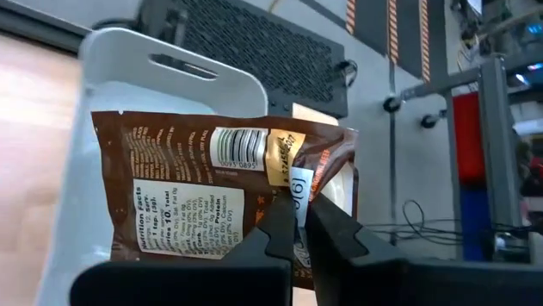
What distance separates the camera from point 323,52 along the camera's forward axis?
2.807 feet

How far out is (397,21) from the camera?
2272 millimetres

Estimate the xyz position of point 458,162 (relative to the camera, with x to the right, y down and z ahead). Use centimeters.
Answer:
(109.5, 5.6, 161.7)

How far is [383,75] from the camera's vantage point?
203.9 centimetres

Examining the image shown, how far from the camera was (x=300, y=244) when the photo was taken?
0.313 feet

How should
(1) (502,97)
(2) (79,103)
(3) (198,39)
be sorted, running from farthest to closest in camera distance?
(1) (502,97), (3) (198,39), (2) (79,103)

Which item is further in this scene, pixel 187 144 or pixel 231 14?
pixel 231 14

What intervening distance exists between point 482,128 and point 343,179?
1809 millimetres

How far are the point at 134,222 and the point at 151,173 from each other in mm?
29

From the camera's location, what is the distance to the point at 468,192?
5.119 ft

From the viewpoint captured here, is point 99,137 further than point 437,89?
No

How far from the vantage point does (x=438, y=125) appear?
2463 millimetres

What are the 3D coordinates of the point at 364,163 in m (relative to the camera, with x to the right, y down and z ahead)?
(0.589, 0.066, 1.764)

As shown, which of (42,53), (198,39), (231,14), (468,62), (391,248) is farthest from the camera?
(468,62)

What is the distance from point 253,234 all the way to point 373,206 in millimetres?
1828

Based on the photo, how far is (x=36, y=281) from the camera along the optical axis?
0.668 feet

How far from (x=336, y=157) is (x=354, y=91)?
182.7cm

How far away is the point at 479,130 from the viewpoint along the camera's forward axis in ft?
5.12

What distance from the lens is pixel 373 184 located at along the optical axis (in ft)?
5.84

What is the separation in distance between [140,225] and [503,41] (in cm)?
409.5

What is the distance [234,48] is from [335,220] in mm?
657

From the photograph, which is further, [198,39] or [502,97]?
[502,97]

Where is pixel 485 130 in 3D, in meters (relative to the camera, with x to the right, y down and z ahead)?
(1.155, -0.121, 1.484)
